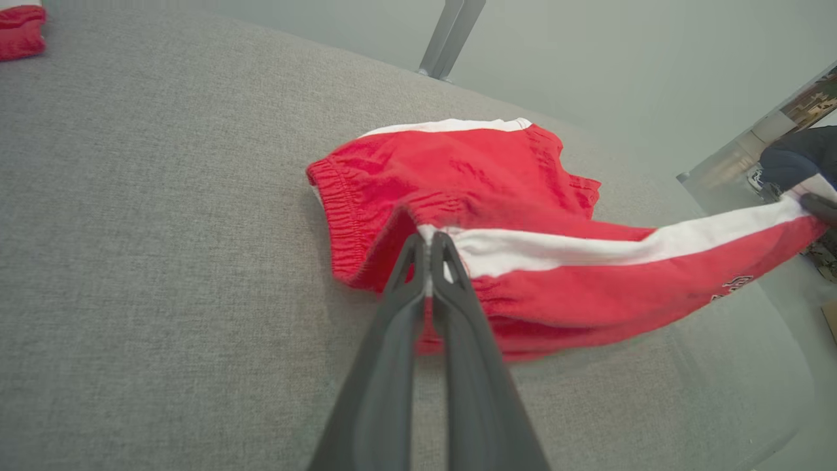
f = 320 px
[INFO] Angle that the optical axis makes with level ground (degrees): 50
